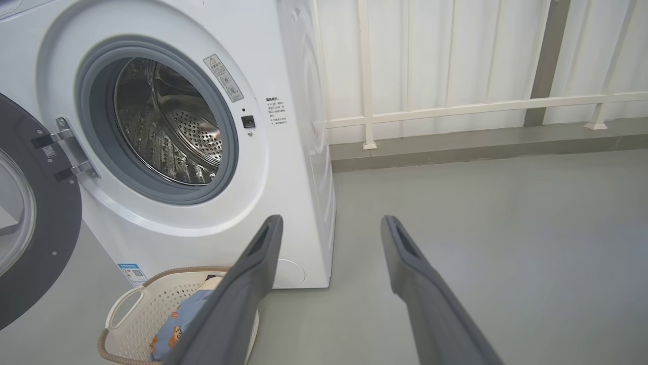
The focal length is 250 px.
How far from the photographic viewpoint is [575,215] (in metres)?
0.723

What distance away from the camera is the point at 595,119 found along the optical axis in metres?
1.042

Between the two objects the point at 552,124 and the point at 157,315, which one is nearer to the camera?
the point at 157,315

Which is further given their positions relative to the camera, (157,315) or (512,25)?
(512,25)

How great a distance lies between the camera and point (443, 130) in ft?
4.182

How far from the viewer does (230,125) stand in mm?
457

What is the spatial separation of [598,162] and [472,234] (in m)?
0.717

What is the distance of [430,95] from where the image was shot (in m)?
1.157

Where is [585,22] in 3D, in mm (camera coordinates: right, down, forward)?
(1018, -605, 905)

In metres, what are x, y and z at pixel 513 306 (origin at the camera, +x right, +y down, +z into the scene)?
(0.407, 0.269, 0.519)

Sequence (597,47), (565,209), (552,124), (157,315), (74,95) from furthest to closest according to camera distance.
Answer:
(552,124) → (597,47) → (565,209) → (157,315) → (74,95)

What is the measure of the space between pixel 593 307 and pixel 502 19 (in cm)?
102.7

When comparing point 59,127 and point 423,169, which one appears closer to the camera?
point 59,127

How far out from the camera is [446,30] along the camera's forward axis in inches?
40.52

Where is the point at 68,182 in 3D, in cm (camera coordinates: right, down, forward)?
(-50.3, 0.6, 48.5)

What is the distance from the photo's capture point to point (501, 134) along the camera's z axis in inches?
46.06

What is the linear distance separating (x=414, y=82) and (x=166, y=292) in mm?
1195

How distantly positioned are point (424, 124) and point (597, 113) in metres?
0.713

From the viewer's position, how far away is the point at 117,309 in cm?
50.8

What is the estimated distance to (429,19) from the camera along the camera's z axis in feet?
3.347

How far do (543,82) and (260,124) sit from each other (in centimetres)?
125.7

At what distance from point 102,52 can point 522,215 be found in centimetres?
110.5

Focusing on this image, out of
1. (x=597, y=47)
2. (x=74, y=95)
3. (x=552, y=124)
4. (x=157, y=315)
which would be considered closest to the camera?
(x=74, y=95)
